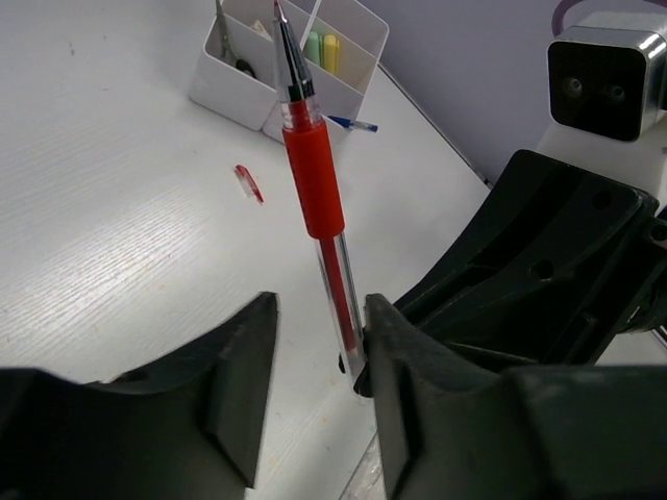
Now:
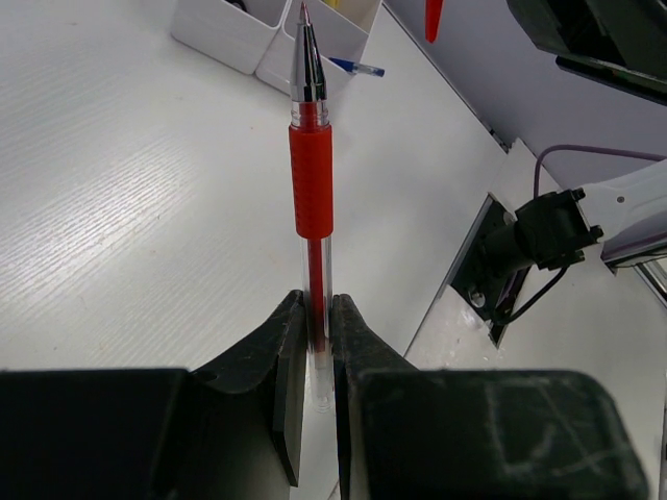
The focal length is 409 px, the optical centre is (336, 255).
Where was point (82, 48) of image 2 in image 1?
[112, 109]
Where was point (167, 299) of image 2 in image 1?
[173, 330]
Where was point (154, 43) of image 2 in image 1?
[174, 104]
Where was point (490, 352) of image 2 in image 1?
hidden
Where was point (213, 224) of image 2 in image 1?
[218, 263]
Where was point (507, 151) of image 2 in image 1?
hidden
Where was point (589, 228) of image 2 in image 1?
moved
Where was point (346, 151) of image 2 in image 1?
[345, 198]
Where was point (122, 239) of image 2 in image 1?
[135, 274]
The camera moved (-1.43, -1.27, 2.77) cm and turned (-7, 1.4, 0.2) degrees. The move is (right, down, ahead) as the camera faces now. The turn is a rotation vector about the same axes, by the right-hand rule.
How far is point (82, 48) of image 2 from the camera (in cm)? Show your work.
In image 1: (112, 109)
Lens distortion: small
Corrected for the turn = (112, 109) rotated by (7, -1.4, -0.2) degrees = (86, 48)
Shift in x = 86 − 82 = 4 px, too small to triangulate
Estimated depth ≈ 35.9 cm
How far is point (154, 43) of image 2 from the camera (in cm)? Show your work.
In image 1: (174, 104)
Lens distortion: small
Corrected for the turn = (174, 104) rotated by (7, -1.4, -0.2) degrees = (152, 43)
Shift in x = 152 − 154 = -2 px, too small to triangulate
Estimated depth ≈ 40.1 cm
